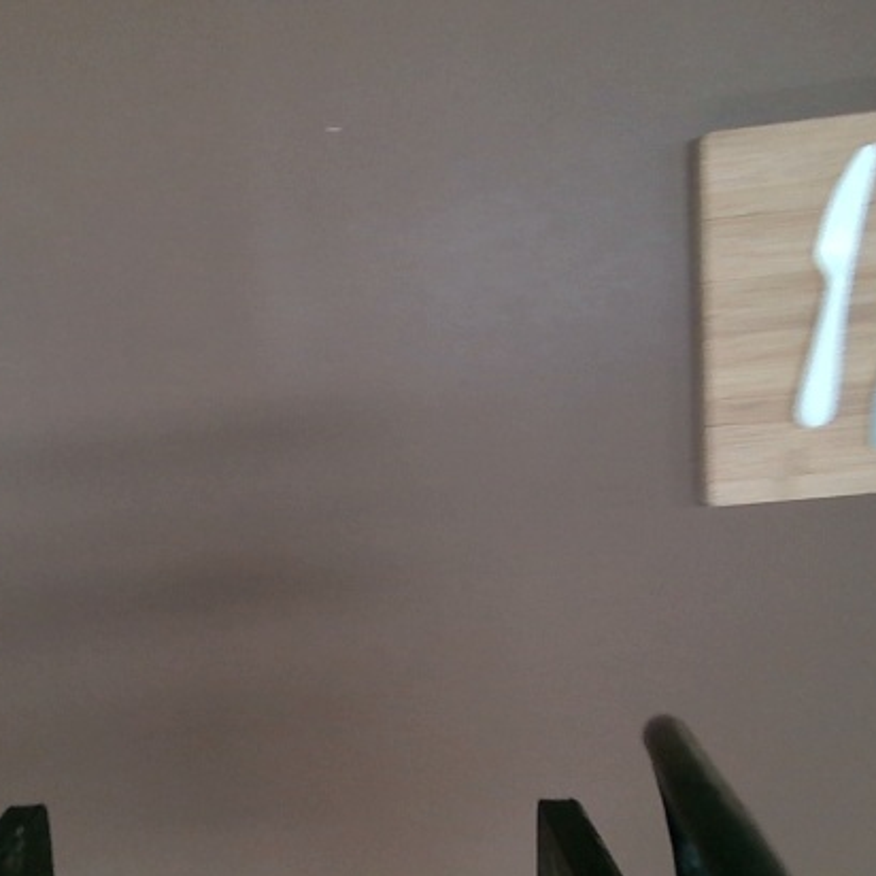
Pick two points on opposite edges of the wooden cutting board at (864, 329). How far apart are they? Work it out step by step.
Real span ≈ 23.5 cm
Edge pixels: (858, 115), (869, 492)
Span in the image = √((869 - 858)² + (492 - 115)²) = 377 px
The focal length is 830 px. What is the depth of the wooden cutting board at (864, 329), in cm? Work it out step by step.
Depth = focal length × real span / span in the image = 830 × 23.5 / 377 = 51.7 cm
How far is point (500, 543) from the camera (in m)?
0.579
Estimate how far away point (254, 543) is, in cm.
59.0
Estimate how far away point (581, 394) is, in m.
0.554
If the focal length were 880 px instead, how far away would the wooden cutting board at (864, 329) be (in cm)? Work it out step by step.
Depth = focal length × real span / span in the image = 880 × 23.5 / 377 = 54.9 cm
